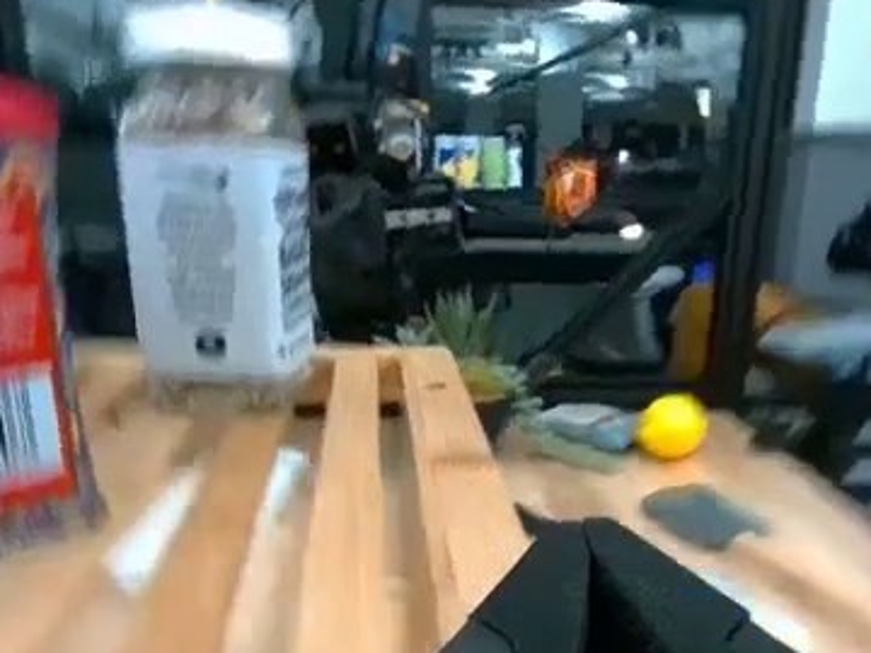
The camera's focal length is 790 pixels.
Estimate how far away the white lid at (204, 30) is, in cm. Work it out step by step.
Real size ≈ 4.5 cm
Edges: (124, 29), (291, 32)
Size in the image = √((291 − 124)² + (32 − 29)²) = 167 px
Depth = focal length × real size / size in the image = 790 × 4.5 / 167 = 21.3 cm
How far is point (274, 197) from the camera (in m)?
0.219
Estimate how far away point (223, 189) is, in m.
0.213
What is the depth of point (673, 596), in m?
0.079
